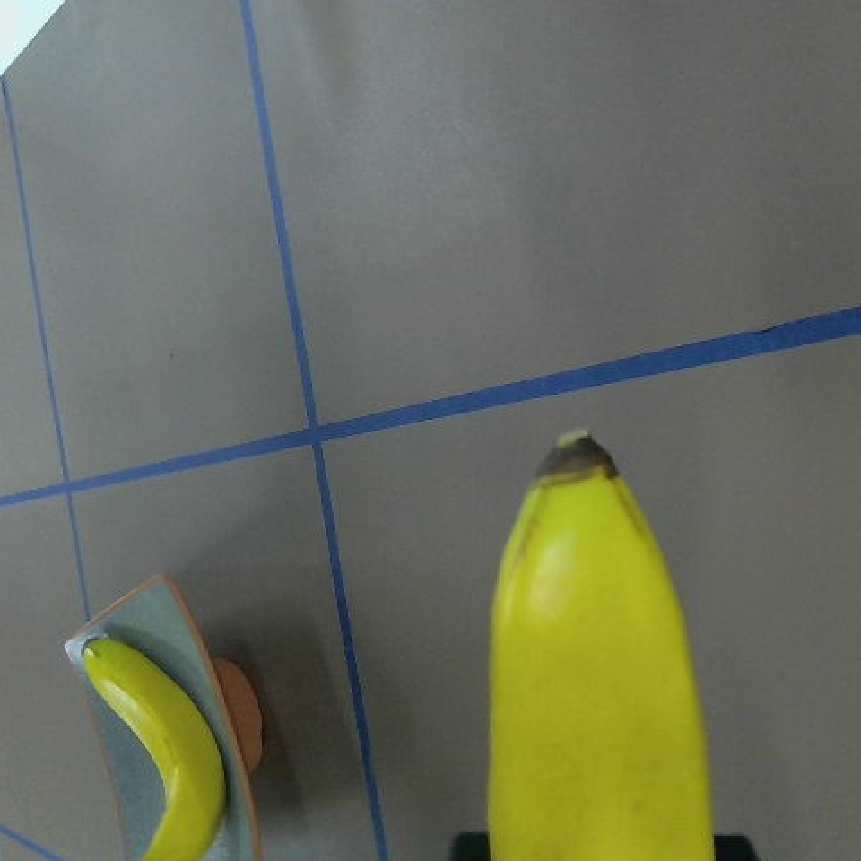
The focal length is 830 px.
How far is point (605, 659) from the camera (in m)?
0.137
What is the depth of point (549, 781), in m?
0.133
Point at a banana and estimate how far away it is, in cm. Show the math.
Position in the image: (598, 754)
Opposite edges: (492, 645), (687, 645)
Size in pixels = 687 - 492 = 195 px
Real size ≈ 3.4 cm
Depth = focal length · real size / size in pixels = 830 · 3.4 / 195 = 14.5 cm
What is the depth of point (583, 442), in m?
0.160
